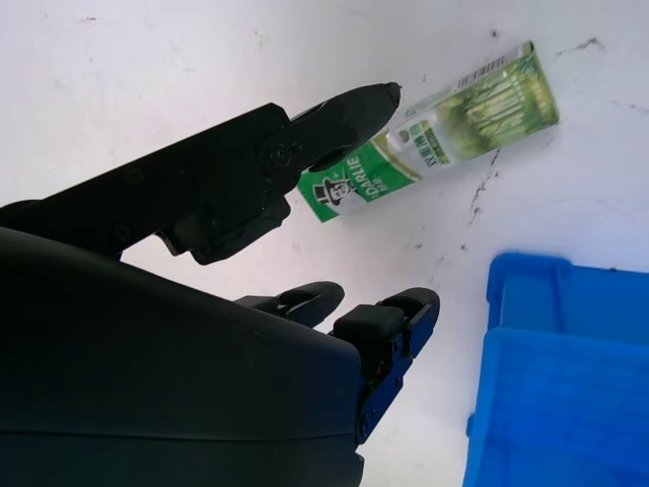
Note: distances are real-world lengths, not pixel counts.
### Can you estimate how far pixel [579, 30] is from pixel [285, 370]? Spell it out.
twenty-one centimetres

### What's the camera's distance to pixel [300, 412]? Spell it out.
eight centimetres

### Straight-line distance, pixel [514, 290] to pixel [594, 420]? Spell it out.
seventeen centimetres

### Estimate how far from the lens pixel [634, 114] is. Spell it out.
nineteen centimetres

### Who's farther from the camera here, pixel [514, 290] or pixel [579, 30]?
pixel [514, 290]

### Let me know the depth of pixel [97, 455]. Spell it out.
five centimetres

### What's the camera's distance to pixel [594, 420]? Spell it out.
thirty-one centimetres

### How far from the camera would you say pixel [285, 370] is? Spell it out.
eight centimetres

